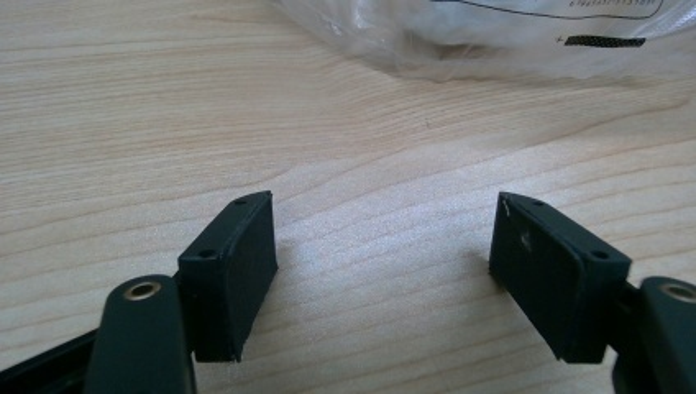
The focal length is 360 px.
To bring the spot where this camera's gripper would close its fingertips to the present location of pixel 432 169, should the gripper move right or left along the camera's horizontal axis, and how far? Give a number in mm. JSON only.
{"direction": "right", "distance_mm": 20}

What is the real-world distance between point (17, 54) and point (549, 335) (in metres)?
0.22

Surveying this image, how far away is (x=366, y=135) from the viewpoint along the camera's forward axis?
0.432ft

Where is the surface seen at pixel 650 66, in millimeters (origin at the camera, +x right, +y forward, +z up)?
(126, 148, 55)

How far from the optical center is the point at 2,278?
105 millimetres

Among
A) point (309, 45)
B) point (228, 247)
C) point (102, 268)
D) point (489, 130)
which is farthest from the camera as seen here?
point (309, 45)

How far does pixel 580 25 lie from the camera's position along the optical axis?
11.7 centimetres

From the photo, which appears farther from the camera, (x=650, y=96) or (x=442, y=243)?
(x=650, y=96)

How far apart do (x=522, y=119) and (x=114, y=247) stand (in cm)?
14.9

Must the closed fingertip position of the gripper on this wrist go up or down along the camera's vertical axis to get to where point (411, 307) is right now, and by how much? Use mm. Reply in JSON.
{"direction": "down", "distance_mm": 24}

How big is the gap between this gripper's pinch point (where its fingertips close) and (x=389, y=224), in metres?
0.004

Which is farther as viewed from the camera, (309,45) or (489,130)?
(309,45)

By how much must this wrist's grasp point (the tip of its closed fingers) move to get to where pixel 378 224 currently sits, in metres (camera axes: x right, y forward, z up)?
(0.000, 0.001, -0.001)

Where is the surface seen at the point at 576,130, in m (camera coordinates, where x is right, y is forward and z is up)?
(0.086, 0.133, 0.025)

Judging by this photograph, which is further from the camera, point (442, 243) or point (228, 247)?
point (442, 243)

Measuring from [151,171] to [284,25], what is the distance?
89 mm

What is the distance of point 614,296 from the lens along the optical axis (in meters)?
0.06

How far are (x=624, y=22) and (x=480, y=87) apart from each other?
48mm

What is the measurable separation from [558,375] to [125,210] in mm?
137

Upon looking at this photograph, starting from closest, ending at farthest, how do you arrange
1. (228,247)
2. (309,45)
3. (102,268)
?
(228,247) → (102,268) → (309,45)

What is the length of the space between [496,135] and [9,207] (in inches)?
6.66

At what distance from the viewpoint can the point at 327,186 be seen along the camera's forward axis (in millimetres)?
121

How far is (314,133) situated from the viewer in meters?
0.13

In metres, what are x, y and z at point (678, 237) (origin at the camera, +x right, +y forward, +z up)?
(0.104, 0.111, -0.012)

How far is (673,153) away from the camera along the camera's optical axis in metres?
0.13

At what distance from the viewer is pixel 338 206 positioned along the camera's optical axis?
0.12m

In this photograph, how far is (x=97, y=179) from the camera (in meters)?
0.12
